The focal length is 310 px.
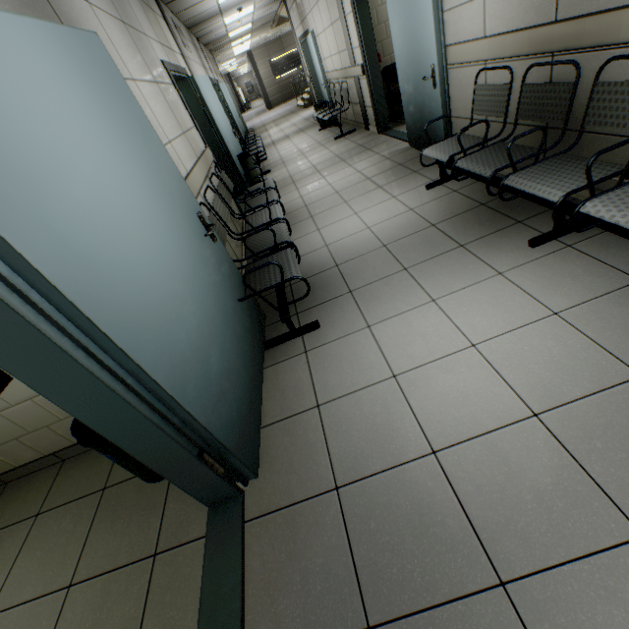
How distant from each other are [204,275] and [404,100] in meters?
4.37

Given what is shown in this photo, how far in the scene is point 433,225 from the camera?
3033 millimetres

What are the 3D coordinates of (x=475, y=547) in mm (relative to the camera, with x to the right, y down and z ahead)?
(613, 891, 1200)

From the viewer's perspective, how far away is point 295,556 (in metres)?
1.39

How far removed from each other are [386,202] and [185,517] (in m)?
3.58

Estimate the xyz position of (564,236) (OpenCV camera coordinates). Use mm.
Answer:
(1824, -570, 2293)

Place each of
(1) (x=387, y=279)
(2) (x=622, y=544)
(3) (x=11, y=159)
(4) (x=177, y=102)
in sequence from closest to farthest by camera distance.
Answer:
(3) (x=11, y=159) < (2) (x=622, y=544) < (1) (x=387, y=279) < (4) (x=177, y=102)

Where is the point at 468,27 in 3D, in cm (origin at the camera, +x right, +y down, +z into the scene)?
(146, -274, 299)

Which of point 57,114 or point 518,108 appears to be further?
point 518,108

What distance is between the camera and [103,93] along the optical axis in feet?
4.91

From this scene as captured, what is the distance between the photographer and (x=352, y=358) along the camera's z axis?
213 cm

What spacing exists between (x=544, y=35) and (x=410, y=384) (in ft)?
8.79

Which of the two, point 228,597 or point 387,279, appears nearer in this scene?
point 228,597

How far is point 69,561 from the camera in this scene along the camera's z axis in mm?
1747

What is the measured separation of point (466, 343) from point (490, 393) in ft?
1.20

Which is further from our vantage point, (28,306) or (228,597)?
(228,597)

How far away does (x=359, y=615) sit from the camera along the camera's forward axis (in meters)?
1.17

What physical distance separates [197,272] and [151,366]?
760 millimetres

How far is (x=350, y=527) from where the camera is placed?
1396 millimetres

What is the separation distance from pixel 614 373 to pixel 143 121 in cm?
279

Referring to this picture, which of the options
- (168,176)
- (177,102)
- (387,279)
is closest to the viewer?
(168,176)

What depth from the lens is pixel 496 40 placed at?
2672mm

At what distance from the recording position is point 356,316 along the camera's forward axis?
244 centimetres
